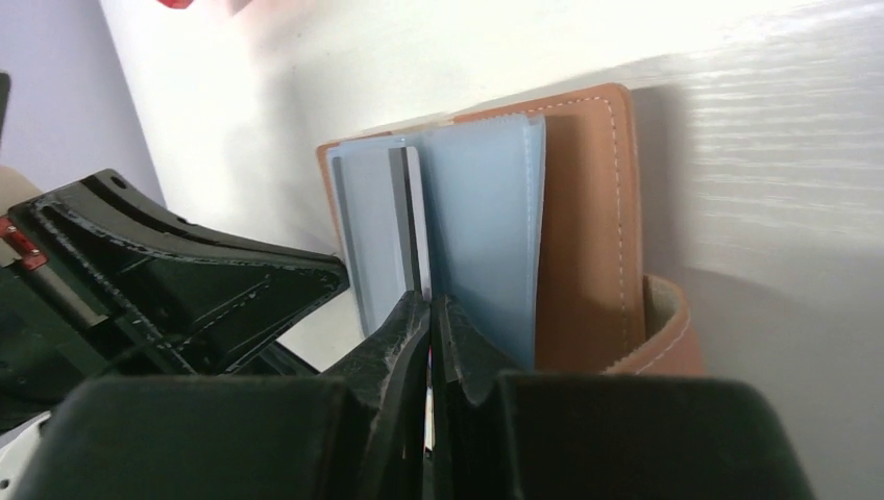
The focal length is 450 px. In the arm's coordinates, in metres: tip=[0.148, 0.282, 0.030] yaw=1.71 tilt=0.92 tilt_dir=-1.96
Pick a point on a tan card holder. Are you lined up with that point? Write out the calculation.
Tan card holder: pixel (615, 328)
Going straight down, the gripper lands at: (478, 280)
Offset right in the picture ~ 0.057 m
Offset up in the picture ~ 0.015 m (as if seen from straight overhead; perspective puts the point's pixel below the landing spot)
Picture right, in the arm's axes = (cos(yaw), sin(yaw)) = (cos(1.71), sin(1.71)) = (-0.139, 0.990)
Picture up, in the arm's axes = (-sin(yaw), cos(yaw)) = (-0.990, -0.139)
Move = offset right * picture right + offset up * picture up = 0.057 * (-0.139, 0.990) + 0.015 * (-0.990, -0.139) = (-0.023, 0.054) m
Goal = tip + move = (0.148, 0.282) + (-0.023, 0.054) = (0.125, 0.336) m
Length of the move = sqrt((-0.023)**2 + 0.054**2) = 0.059 m
Lined up (within 0.02 m)? 0.059 >= 0.02, so no
